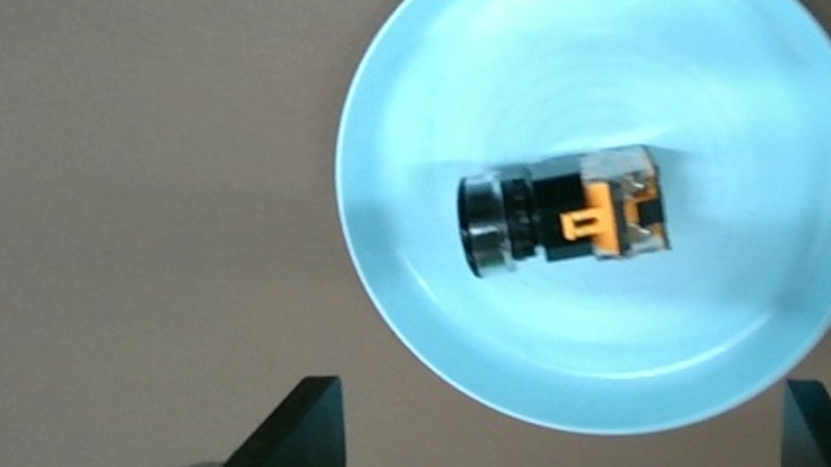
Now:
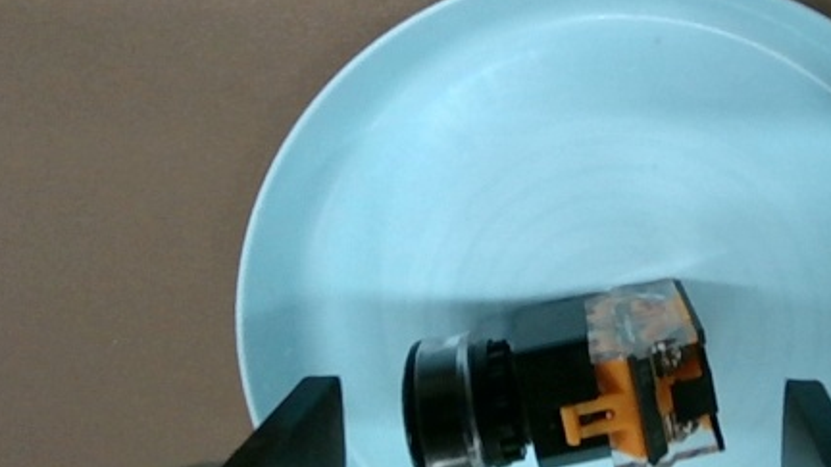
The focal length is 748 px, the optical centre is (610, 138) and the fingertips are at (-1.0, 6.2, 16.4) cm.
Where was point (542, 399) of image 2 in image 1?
[548, 210]
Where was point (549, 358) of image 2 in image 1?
[554, 183]
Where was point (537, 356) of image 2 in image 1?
[546, 183]
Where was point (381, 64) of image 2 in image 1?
out of view
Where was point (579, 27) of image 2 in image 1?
out of view
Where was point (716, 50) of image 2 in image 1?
out of view
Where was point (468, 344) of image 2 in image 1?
[500, 179]
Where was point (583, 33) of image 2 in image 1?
out of view
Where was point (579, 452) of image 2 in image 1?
[574, 246]
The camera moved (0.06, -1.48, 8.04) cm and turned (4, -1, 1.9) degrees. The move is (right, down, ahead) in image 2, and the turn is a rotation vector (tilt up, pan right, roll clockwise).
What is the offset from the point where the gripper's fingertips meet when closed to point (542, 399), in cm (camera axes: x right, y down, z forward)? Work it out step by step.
In image 1: (548, 210)
Lens distortion: small
Without the rotation = (548, 210) rotated by (-4, 1, -1.9) degrees = (564, 265)
Parallax in y = 265 − 399 = -134 px
Pixels from centre = 265 − 138 = 127 px
Depth = (focal length × move down − pixels from centre × move ahead) / parallax = (748 × (-1.48) − 127 × 8.04) / (-134) = (-1107.04 − 1021.08) / (-134) = -2128.12 / (-134) = 15.9 cm
Right of the camera = (x − centre x) × depth / focal length = (542 − 610) × 15.9 / 748 = -1.4 cm
Down from the camera = (y − centre y) × depth / focal length = (399 − 138) × 15.9 / 748 = 5.5 cm
Offset = (right, down, depth) − fingertips = (-1.4, 5.5, 15.9) − (-1.0, 6.2, 16.4) = (-0.4, -0.7, -0.5) cm
Between the fingers? yes
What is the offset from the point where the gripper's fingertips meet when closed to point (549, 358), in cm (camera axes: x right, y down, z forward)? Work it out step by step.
In image 1: (554, 183)
Lens distortion: small
Without the rotation = (554, 183) rotated by (-4, 1, -1.9) degrees = (569, 237)
Parallax in y = 237 − 358 = -121 px
Pixels from centre = 237 − 138 = 99 px
Depth = (focal length × move down − pixels from centre × move ahead) / parallax = (748 × (-1.48) − 99 × 8.04) / (-121) = (-1107.04 − 795.96) / (-121) = -1903 / (-121) = 15.7 cm
Right of the camera = (x − centre x) × depth / focal length = (549 − 610) × 15.7 / 748 = -1.3 cm
Down from the camera = (y − centre y) × depth / focal length = (358 − 138) × 15.7 / 748 = 4.6 cm
Offset = (right, down, depth) − fingertips = (-1.3, 4.6, 15.7) − (-1.0, 6.2, 16.4) = (-0.3, -1.6, -0.7) cm
Between the fingers? maybe
